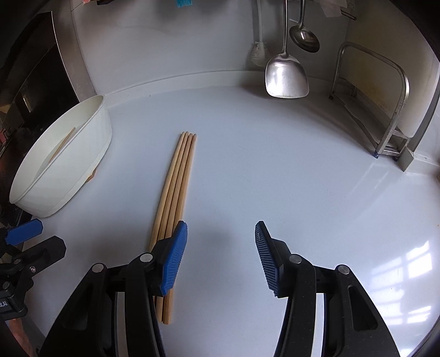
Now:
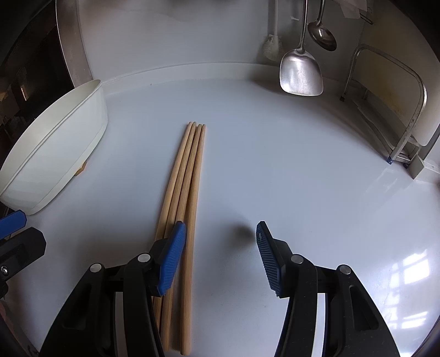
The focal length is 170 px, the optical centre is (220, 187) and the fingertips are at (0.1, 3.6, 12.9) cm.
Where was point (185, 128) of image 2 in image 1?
[179, 138]
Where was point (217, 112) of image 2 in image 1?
[207, 121]
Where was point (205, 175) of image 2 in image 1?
[197, 178]
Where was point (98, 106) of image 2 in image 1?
[103, 120]
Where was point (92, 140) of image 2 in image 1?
[100, 151]
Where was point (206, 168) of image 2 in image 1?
[197, 173]
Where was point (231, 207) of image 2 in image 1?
[223, 207]
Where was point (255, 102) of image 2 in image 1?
[242, 109]
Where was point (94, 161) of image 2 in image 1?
[102, 169]
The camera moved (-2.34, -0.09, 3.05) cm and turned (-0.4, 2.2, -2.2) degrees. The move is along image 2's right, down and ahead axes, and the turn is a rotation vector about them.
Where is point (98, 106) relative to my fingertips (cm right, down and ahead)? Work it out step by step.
In image 1: (103, 120)
Lens distortion: too large to triangulate
Depth by eye ≈ 17.4 cm
Right of the camera ≈ -17.4 cm
Down from the camera ≈ -11.4 cm
Offset = (right, down, depth) - fingertips = (-17.4, -11.4, 17.4) - (0.1, 3.6, 12.9) = (-17.5, -15.0, 4.5) cm
Between the fingers? no
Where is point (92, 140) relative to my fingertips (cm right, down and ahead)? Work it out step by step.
In image 1: (100, 151)
Lens distortion: too large to triangulate
Depth by eye ≈ 17.6 cm
Right of the camera ≈ -17.6 cm
Down from the camera ≈ -6.4 cm
Offset = (right, down, depth) - fingertips = (-17.6, -6.4, 17.6) - (0.1, 3.6, 12.9) = (-17.7, -10.0, 4.7) cm
Between the fingers? no
